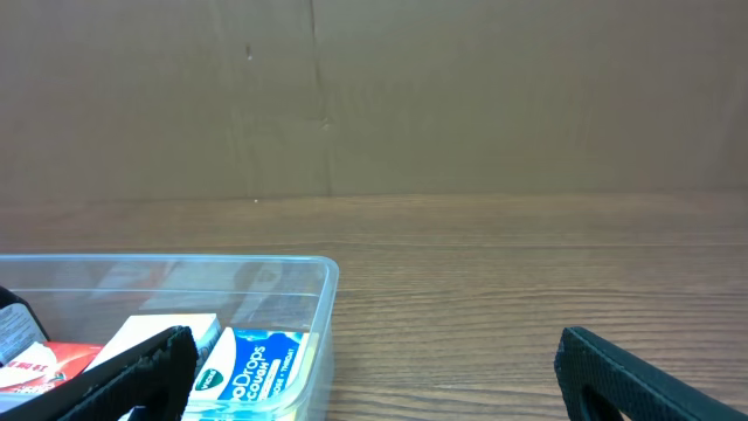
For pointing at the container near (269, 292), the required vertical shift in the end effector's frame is down.
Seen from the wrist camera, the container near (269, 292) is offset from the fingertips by 8.4 cm to the left.
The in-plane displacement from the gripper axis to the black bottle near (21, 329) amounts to 28.6 cm to the left and 14.5 cm down.
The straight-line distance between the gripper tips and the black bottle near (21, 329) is 36.0 cm.
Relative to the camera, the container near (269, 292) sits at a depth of 30.9 cm.
